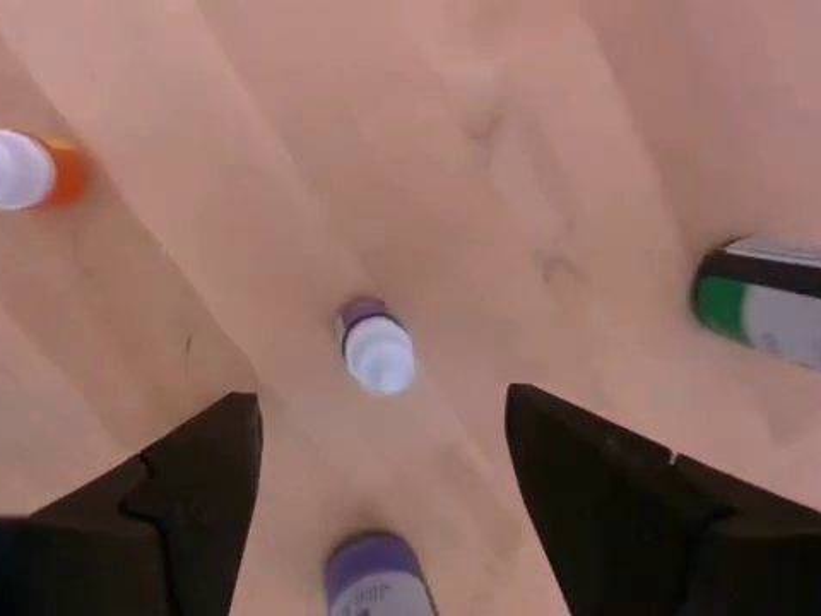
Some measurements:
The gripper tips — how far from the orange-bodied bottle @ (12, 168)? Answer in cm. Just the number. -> 9.6
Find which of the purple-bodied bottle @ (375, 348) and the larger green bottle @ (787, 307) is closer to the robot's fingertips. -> purple-bodied bottle
